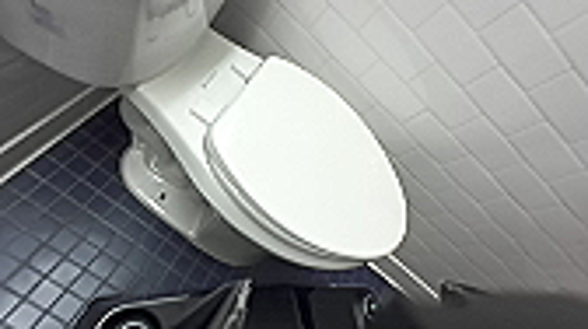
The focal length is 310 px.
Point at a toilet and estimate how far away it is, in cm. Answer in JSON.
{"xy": [257, 166], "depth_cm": 50.2}
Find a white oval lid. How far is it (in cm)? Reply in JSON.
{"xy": [292, 145], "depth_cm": 56.1}
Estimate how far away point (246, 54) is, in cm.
63.0
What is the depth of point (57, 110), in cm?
79.5
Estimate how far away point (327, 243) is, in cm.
51.8
